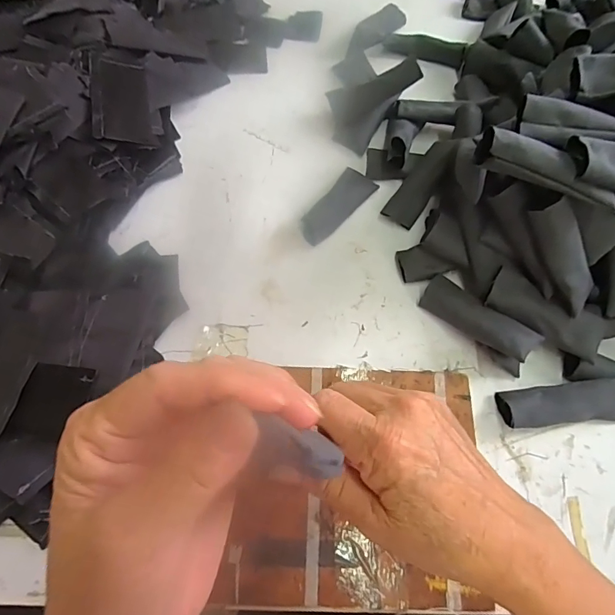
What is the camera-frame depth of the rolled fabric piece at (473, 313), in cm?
38.7
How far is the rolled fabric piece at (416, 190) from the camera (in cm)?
44.8
